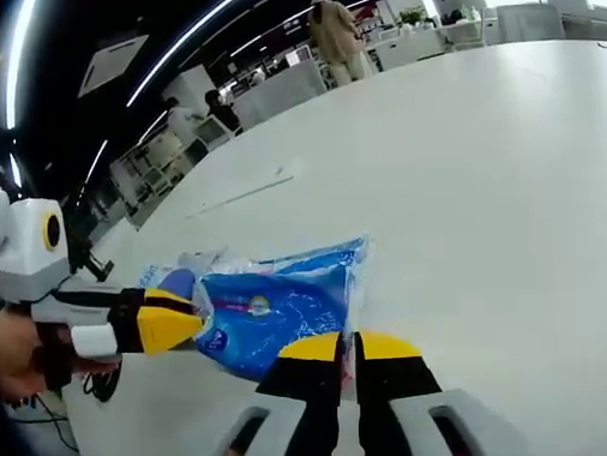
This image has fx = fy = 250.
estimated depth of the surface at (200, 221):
44cm
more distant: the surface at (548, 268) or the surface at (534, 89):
The surface at (534, 89)
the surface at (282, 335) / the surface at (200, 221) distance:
35cm
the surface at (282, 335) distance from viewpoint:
15cm
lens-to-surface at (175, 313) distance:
15cm
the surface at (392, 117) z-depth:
35cm
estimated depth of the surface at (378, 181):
24cm
